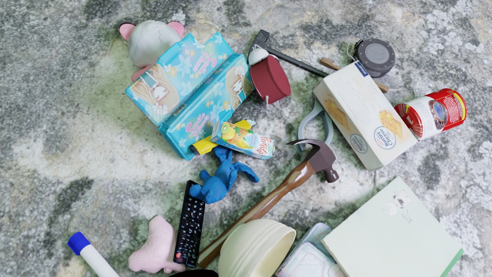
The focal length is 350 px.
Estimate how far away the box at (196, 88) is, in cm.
67.7
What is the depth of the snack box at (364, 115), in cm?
71.7
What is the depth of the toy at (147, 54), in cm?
73.7
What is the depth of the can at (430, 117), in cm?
73.3
